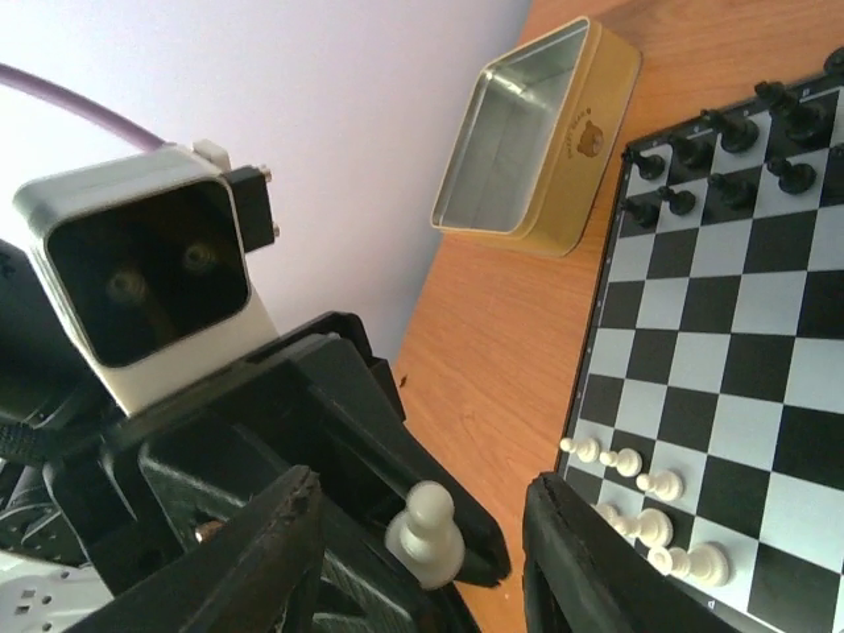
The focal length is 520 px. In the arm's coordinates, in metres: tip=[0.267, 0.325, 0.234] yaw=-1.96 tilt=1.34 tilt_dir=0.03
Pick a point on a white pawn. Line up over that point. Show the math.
White pawn: pixel (423, 537)
Where the gripper would land: (429, 489)
Offset right in the image ≈ -0.005 m
Offset up in the image ≈ -0.007 m
Image right, in the arm's axes = (cos(yaw), sin(yaw)) = (cos(-1.96), sin(-1.96)) = (-0.379, -0.925)
Image up, in the arm's axes = (-sin(yaw), cos(yaw)) = (0.925, -0.379)
Move = offset right * image right + offset up * image up = -0.005 * (-0.379, -0.925) + (-0.007) * (0.925, -0.379) = (-0.005, 0.007) m
Goal = tip + move = (0.267, 0.325) + (-0.005, 0.007) = (0.262, 0.332) m
Distance to move = sqrt((-0.005)^2 + 0.007^2) = 0.009 m
Already lined up (within 0.02 m)? 0.009 < 0.02, so yes
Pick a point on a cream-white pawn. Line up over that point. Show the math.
Cream-white pawn: pixel (666, 484)
Where the gripper would land: (429, 489)
Offset right in the image ≈ -0.088 m, ignoring height (the point only appears right of the landing spot because of the viewpoint)
Offset up in the image ≈ 0.054 m
Image right, in the arm's axes = (cos(yaw), sin(yaw)) = (cos(-1.96), sin(-1.96)) = (-0.379, -0.925)
Image up, in the arm's axes = (-sin(yaw), cos(yaw)) = (0.925, -0.379)
Move = offset right * image right + offset up * image up = -0.088 * (-0.379, -0.925) + 0.054 * (0.925, -0.379) = (0.083, 0.061) m
Goal = tip + move = (0.267, 0.325) + (0.083, 0.061) = (0.350, 0.386) m
Distance to move = sqrt(0.083^2 + 0.061^2) = 0.103 m
Already lined up (within 0.02 m)? 0.103 >= 0.02, so no
